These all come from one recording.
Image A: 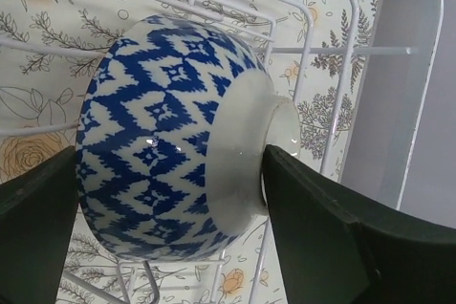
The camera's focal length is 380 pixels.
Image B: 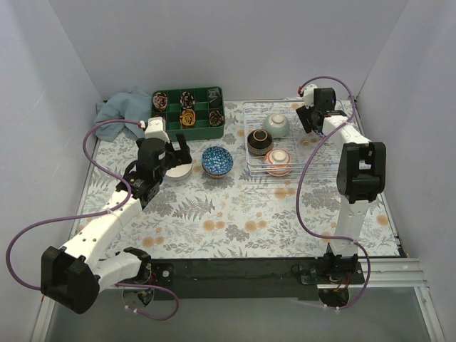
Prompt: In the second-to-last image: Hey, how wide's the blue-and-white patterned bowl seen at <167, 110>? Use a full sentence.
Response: The physical width of the blue-and-white patterned bowl seen at <167, 110> comes out to 71 mm.

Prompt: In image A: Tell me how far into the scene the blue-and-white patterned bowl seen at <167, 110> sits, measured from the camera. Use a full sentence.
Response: The blue-and-white patterned bowl seen at <167, 110> lies at roughly 127 mm from the camera.

